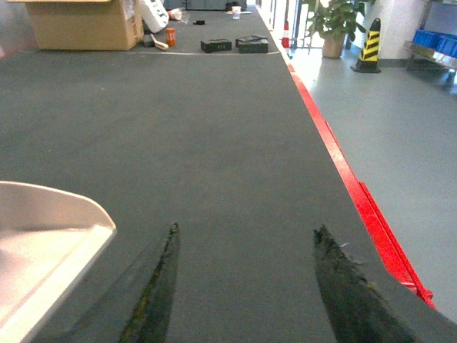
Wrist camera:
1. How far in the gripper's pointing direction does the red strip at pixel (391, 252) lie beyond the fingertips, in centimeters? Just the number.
23.9
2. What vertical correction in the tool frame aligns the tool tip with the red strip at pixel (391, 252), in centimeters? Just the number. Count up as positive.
-25.5
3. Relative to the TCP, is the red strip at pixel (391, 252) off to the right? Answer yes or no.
Yes
